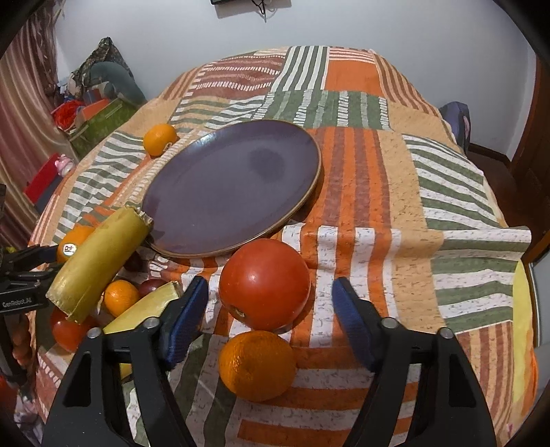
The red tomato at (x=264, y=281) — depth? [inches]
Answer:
3.5 inches
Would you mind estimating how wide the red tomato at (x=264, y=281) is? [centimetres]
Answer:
4.3 centimetres
